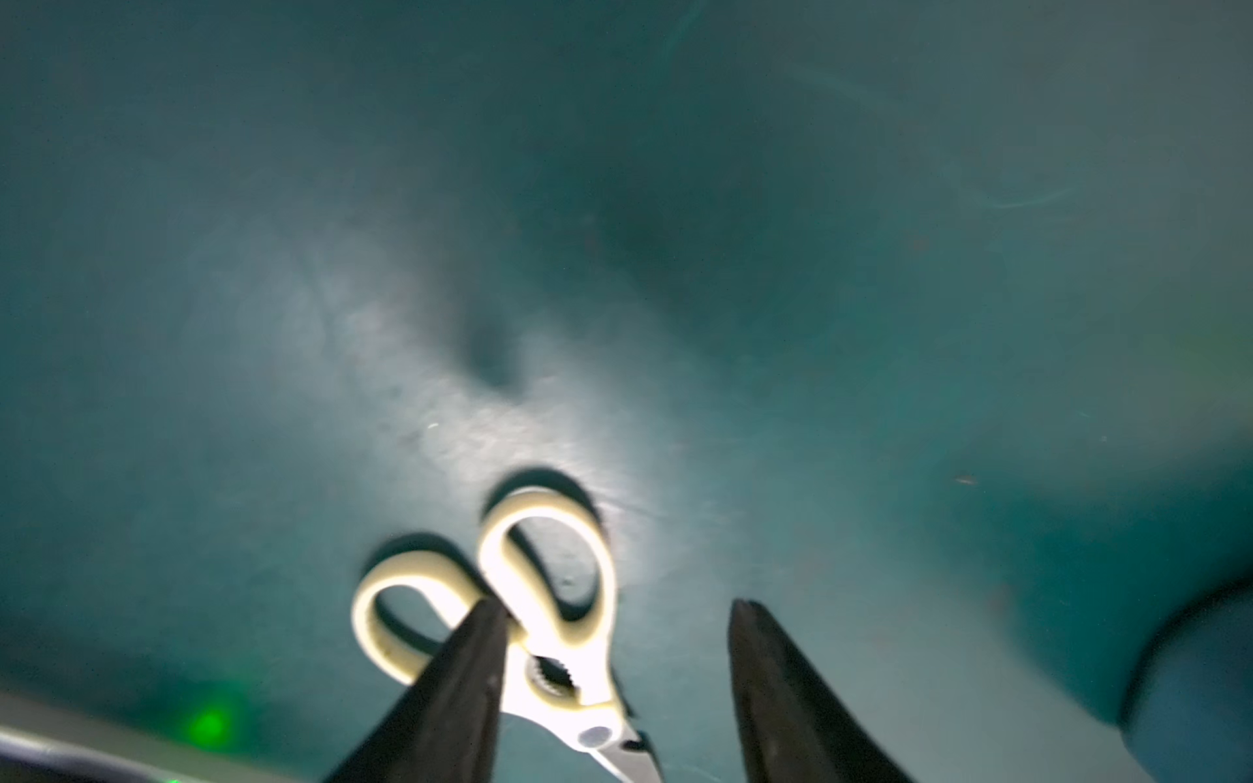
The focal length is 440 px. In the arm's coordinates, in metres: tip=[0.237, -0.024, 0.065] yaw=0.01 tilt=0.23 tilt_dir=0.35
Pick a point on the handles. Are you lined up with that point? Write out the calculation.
Handles: at (542, 611)
Spot straight below the gripper: (585, 478)
Gap right in the image: about -0.017 m
Gap up in the image: about -0.040 m
Image right, in the arm's axes = (cos(yaw), sin(yaw)) = (cos(0.01), sin(0.01)) = (1.000, 0.010)
Image up, in the arm's axes = (-sin(yaw), cos(yaw)) = (-0.010, 1.000)
Move = gap right * image right + gap up * image up = -0.017 * (1.000, 0.010) + (-0.040) * (-0.010, 1.000) = (-0.017, -0.040) m
Target = tip + move = (0.237, -0.024) + (-0.017, -0.040) = (0.220, -0.064) m
Length of the move = sqrt((-0.017)^2 + (-0.040)^2) = 0.043 m
Lined up (within 0.02 m)? 0.043 >= 0.02, so no
